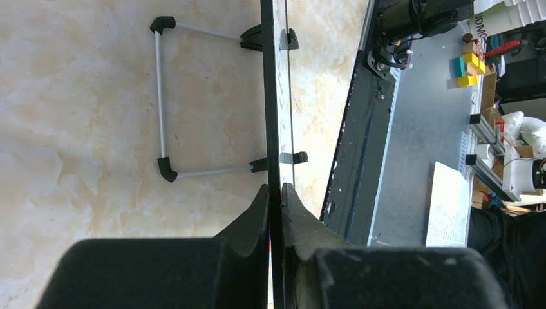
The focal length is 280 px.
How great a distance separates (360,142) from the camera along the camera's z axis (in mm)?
465

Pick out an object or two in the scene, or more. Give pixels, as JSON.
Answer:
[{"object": "wire prop", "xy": [160, 103]}]

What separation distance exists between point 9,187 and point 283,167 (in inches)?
8.11

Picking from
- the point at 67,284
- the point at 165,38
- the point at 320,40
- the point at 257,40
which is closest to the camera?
the point at 67,284

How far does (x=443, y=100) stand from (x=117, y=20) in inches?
27.87

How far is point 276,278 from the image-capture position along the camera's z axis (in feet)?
0.347

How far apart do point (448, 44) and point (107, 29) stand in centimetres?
78.0

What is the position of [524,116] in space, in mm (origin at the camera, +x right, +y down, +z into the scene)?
(2391, -365, 2662)

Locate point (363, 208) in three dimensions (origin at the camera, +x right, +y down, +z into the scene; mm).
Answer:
(143, 90, 461)

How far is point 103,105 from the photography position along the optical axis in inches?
9.34

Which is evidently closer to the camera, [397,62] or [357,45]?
[357,45]

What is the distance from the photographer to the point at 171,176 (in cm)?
26.7

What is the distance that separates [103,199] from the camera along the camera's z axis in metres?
0.236

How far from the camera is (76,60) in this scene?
0.226 m

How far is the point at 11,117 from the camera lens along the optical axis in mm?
201

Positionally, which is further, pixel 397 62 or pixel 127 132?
pixel 397 62

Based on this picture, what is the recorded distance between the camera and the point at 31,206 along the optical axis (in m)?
0.207

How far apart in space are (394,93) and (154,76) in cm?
44.0
